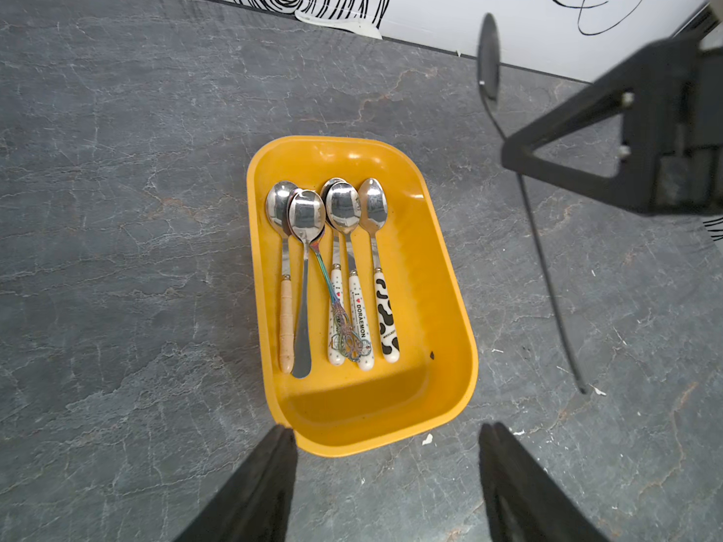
1. Is the small steel spoon at <306, 208> right of the gripper or left of it? Use a full sentence.
With respect to the fingers, the small steel spoon at <306, 208> is located on the left.
2. Does the TCP fall short of the small steel spoon at <306, 208> after 100 millimetres along its heading?
yes
